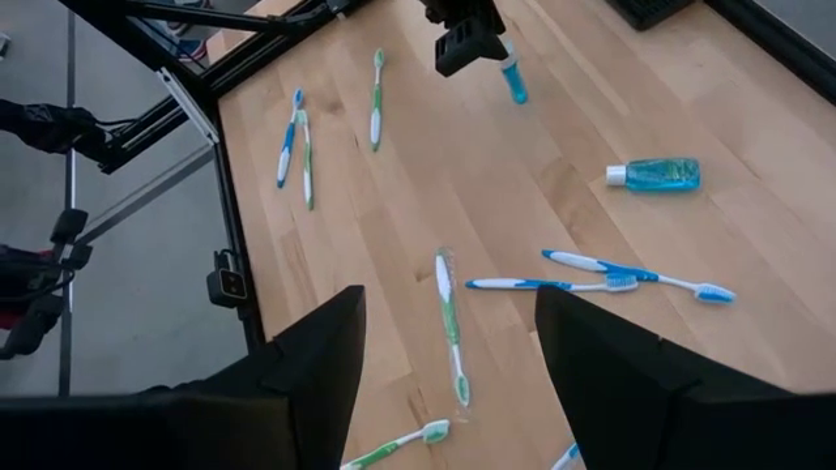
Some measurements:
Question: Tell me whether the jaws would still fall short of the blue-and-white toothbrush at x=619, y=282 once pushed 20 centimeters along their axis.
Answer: Yep.

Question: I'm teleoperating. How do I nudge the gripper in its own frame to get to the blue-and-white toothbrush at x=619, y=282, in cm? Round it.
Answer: It's 20 centimeters to the right, 15 centimeters down and 30 centimeters forward.

